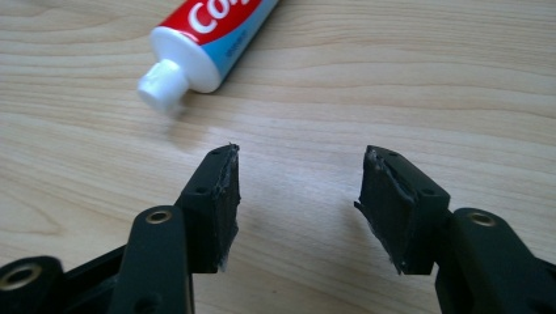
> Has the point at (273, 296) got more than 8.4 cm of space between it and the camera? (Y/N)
Y.
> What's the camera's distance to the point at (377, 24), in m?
About 0.169 m.
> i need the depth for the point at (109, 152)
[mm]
About 137 mm.
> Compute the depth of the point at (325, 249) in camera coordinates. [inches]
About 4.4 in.
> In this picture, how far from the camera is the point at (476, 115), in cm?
About 13.7 cm.
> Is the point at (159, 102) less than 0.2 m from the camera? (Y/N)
Y.
